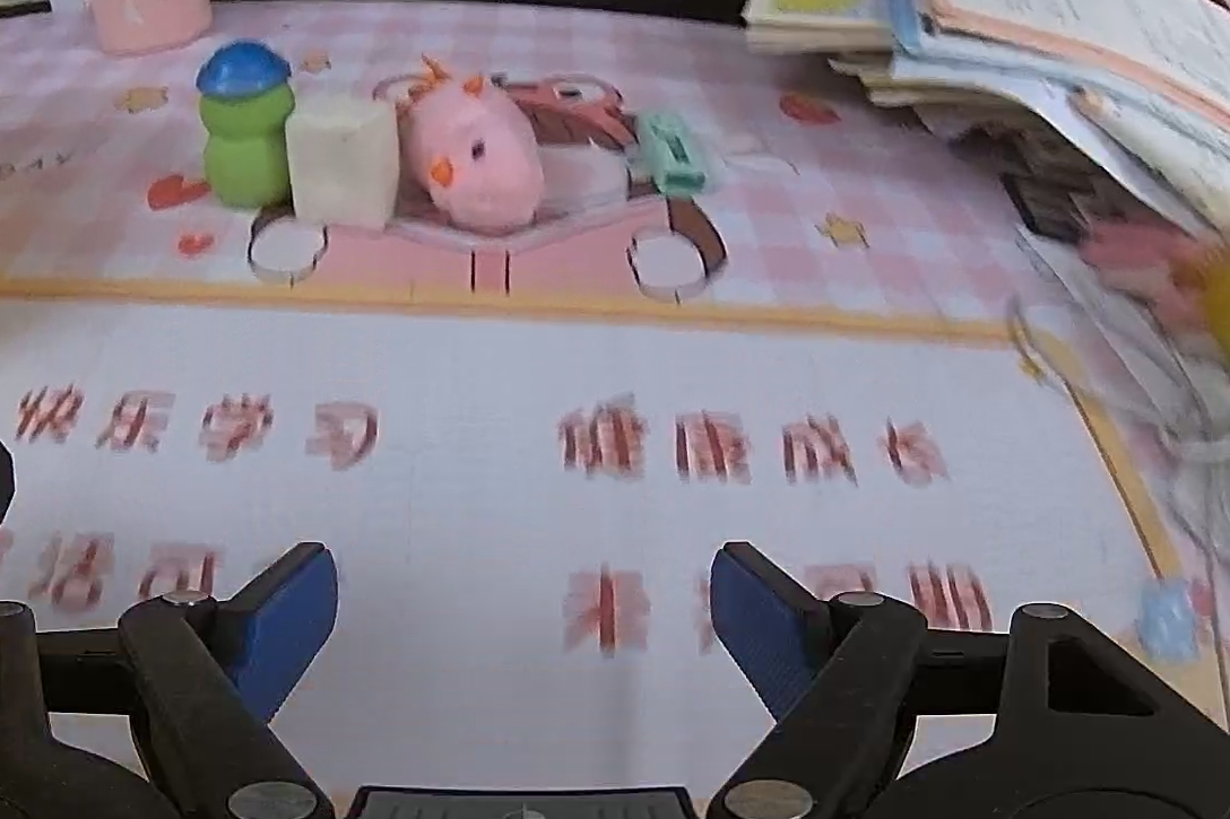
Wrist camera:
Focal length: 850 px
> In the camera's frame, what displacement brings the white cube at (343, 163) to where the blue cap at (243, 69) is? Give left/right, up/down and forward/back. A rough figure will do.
Left 4 cm, then up 4 cm, then back 1 cm.
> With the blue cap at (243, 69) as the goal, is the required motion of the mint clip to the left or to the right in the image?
Left.
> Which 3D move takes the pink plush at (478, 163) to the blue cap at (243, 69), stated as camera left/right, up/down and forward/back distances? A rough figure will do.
Left 10 cm, then up 4 cm, then back 1 cm.
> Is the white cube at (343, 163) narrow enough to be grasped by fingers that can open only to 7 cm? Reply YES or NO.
YES.
